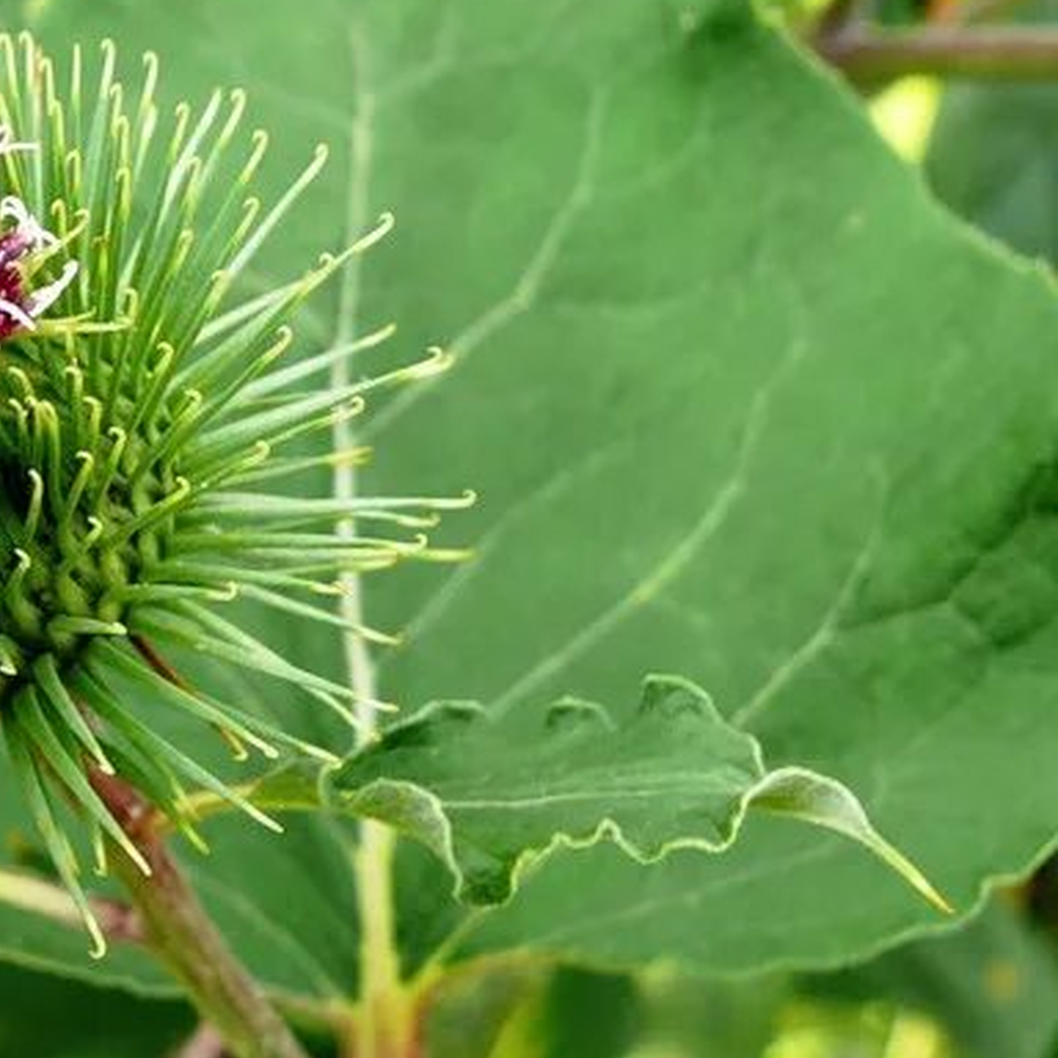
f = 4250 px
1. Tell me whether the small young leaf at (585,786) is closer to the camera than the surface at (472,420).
yes
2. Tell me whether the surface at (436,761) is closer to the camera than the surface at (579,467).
yes
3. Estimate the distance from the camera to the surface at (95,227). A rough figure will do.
17 cm
